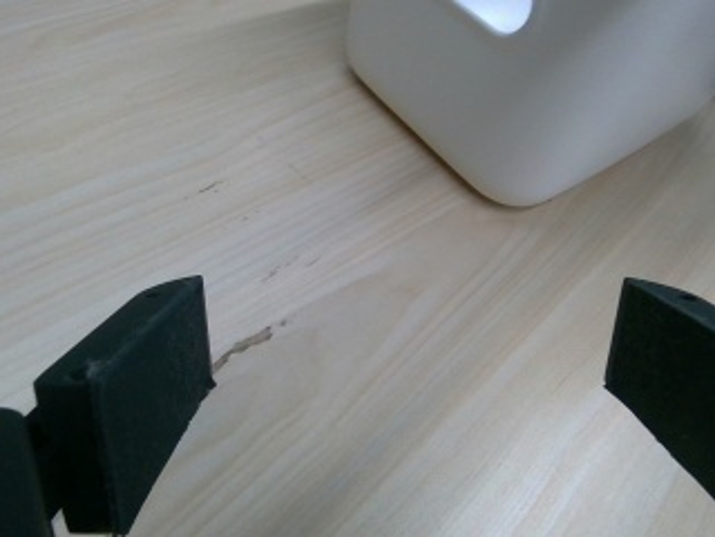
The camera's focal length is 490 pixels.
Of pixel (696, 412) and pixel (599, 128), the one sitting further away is pixel (599, 128).
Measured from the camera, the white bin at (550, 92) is twenty-one centimetres away.
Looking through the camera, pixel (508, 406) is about twenty-one centimetres away.
